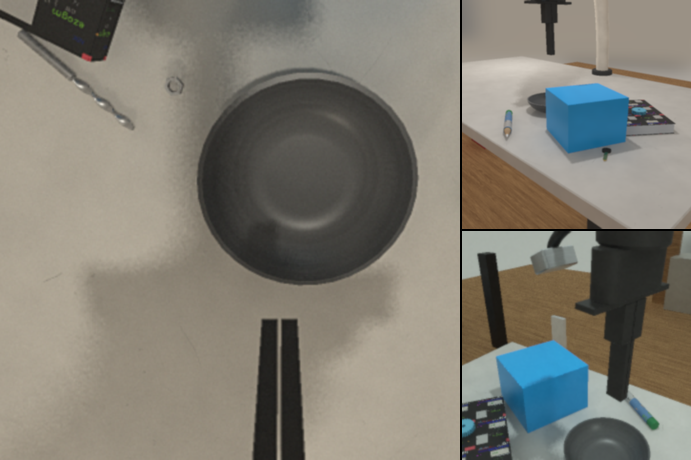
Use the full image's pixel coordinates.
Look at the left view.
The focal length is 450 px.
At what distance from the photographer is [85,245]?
0.320 meters

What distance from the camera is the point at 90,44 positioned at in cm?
24.6

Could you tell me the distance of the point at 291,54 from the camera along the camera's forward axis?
25.7 centimetres

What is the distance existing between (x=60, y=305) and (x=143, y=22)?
0.203 m

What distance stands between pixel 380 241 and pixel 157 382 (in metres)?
0.209

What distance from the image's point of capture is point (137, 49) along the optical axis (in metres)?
0.266

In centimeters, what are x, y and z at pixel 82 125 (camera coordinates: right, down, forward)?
(-8.9, -6.4, 28.8)

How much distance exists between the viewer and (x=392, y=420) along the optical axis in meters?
0.354

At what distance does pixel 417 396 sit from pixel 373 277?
117 mm

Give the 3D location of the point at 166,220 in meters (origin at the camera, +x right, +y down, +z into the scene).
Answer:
(-0.041, -0.006, 0.306)

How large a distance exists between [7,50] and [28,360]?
0.728 ft

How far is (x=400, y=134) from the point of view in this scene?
0.778 feet

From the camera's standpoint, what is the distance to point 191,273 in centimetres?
32.0

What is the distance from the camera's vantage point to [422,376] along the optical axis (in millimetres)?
334
